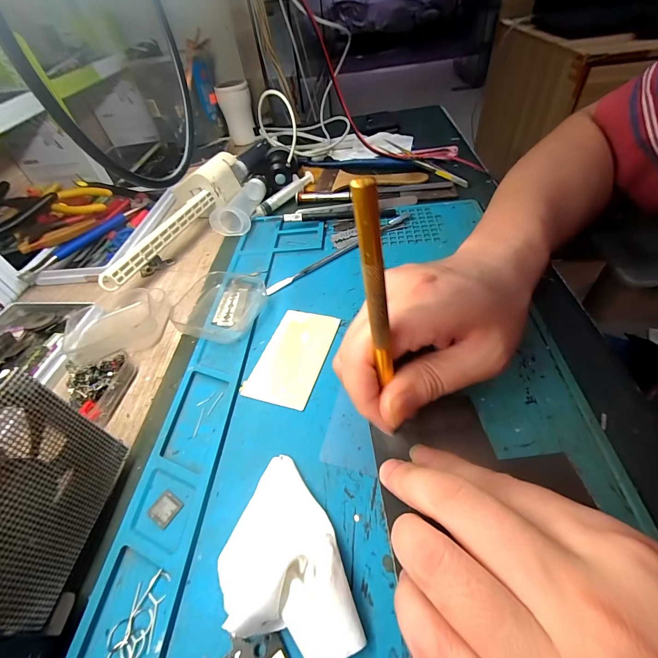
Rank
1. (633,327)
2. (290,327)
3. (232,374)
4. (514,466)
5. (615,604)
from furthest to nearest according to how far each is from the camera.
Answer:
(633,327) > (290,327) > (232,374) > (514,466) > (615,604)

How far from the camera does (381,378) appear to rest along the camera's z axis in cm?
15.4

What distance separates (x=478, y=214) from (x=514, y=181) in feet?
0.193

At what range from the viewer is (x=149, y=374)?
0.788ft

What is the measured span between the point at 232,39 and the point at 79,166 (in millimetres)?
320

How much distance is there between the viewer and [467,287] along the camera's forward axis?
0.148 metres

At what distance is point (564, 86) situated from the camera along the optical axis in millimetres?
632

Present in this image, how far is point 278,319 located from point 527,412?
0.177m

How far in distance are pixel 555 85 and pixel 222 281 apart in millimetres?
816

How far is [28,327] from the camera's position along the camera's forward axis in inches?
11.42

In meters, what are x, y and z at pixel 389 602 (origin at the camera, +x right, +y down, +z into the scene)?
(0.025, 0.114, 0.135)

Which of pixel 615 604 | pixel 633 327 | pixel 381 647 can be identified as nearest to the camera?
pixel 615 604

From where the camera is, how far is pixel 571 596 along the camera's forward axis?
3.35 inches

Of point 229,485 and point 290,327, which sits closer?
point 229,485

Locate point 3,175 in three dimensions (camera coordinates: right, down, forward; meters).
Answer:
(-0.430, -0.203, 0.427)

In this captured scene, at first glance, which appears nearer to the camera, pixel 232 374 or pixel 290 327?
pixel 232 374

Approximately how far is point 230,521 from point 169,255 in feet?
0.925

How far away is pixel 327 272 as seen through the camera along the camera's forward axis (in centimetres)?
28.9

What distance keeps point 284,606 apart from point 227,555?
34 millimetres

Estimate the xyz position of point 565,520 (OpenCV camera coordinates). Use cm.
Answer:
(7.7, 6.2, 10.5)

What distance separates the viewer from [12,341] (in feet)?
0.897

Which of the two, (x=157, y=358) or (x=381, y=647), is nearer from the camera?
(x=381, y=647)

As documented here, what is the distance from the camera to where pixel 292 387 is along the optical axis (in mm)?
209
